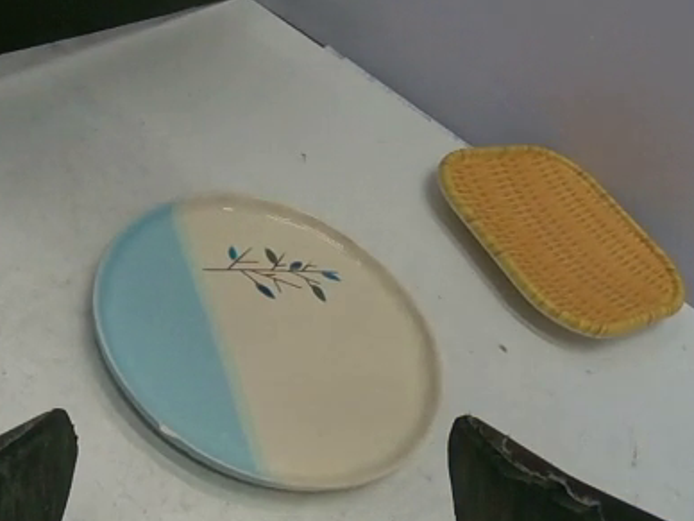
> Once the photo is flipped top to bottom, which side of the frame holds the round woven plate at pixel [580, 258], right or left?
right
> Which side of the photo is the round woven plate at pixel [580, 258] not on, right or left?
left
